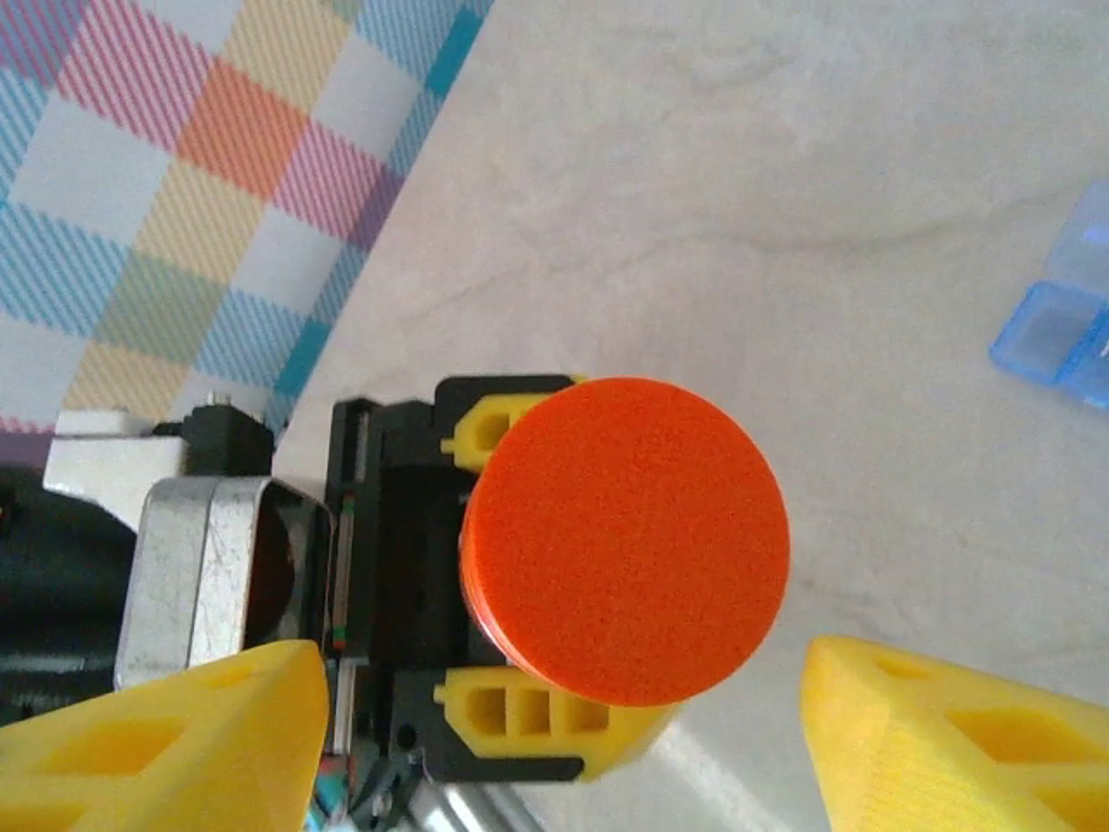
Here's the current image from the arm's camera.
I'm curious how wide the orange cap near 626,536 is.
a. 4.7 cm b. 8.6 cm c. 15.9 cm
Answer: a. 4.7 cm
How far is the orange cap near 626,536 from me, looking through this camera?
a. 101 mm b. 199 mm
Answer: a. 101 mm
